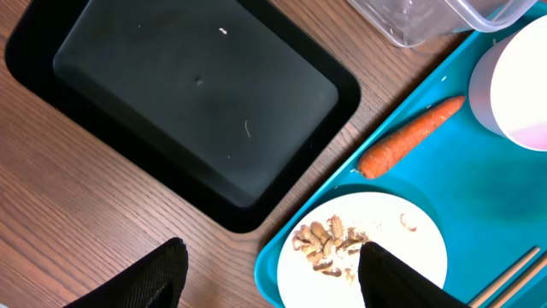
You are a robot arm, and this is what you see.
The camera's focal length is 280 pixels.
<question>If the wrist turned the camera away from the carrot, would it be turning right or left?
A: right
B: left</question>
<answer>B</answer>
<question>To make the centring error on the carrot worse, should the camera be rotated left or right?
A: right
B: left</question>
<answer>B</answer>
